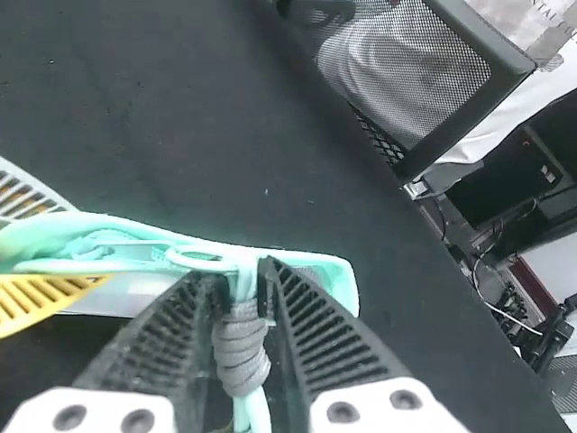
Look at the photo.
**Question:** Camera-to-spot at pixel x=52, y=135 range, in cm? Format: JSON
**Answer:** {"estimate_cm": 36.4}

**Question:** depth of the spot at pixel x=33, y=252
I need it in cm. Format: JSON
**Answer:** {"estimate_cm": 14.2}

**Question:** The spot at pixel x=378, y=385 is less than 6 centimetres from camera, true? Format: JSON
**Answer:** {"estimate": false}

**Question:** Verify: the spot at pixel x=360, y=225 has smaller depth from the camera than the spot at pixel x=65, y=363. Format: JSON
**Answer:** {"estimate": false}

